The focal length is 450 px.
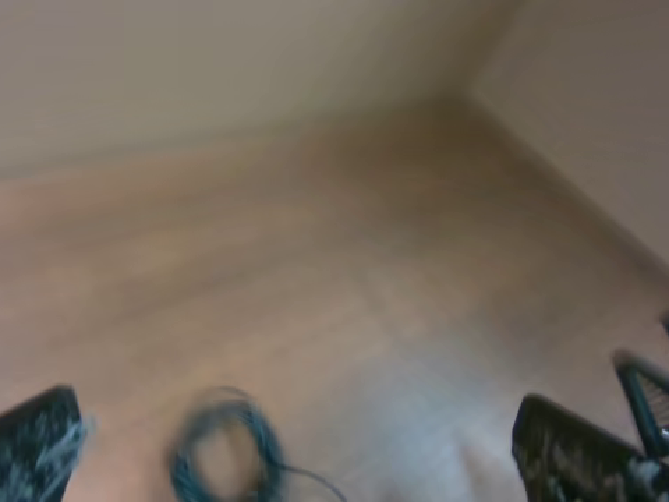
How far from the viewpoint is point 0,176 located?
1.593ft

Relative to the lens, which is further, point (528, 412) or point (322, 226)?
point (322, 226)

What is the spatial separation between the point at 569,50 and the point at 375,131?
389mm

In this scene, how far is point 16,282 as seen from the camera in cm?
44.5

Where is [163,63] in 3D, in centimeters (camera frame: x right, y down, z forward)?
(-19.9, -21.9, 51.3)

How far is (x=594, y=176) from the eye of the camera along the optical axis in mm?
889

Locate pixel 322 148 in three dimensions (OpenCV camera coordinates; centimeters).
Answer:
(-2.1, -17.3, 76.6)

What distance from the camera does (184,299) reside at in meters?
0.50

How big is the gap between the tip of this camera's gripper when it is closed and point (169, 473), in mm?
353

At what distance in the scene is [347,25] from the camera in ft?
2.11

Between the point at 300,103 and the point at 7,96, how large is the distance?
0.39 metres

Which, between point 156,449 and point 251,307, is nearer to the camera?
point 156,449

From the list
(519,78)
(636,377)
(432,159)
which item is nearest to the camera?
(636,377)

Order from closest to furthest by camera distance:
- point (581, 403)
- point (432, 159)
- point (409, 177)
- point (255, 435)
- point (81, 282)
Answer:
point (255, 435) → point (81, 282) → point (581, 403) → point (409, 177) → point (432, 159)

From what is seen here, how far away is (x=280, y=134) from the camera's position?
72.2 cm

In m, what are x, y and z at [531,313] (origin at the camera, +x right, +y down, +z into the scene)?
(0.278, 0.088, 0.657)

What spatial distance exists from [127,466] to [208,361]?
0.393 ft

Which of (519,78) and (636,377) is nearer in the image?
(636,377)

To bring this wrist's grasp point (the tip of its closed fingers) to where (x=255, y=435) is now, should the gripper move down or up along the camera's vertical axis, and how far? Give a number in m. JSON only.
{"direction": "down", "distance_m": 0.142}

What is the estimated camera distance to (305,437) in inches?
17.29

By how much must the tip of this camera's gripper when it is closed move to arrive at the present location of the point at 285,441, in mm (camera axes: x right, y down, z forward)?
(-40, 148, 335)

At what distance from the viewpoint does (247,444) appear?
417mm

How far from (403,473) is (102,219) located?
1.451 ft

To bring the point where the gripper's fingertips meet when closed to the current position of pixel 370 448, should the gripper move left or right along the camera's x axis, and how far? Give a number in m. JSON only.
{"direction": "right", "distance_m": 0.043}

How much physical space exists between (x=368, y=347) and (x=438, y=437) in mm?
119

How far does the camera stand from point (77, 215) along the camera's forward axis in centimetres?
52.3

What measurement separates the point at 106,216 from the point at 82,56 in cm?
18.3
